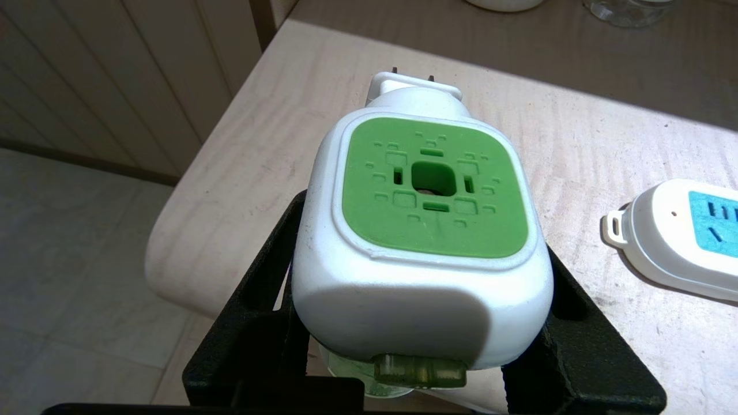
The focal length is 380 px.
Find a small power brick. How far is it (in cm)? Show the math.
Pixel: (672, 231)
Endpoints: (664, 284), (688, 180)
Apparent size = sqrt((688 - 664)^2 + (284 - 180)^2) = 107 px
Actual size: about 5.4 cm
Distance from the camera = focal length * actual size / apparent size = 380 * 5.4 / 107 = 19.2 cm
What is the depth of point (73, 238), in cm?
96.2
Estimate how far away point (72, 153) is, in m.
0.994
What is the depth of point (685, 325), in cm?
17.8
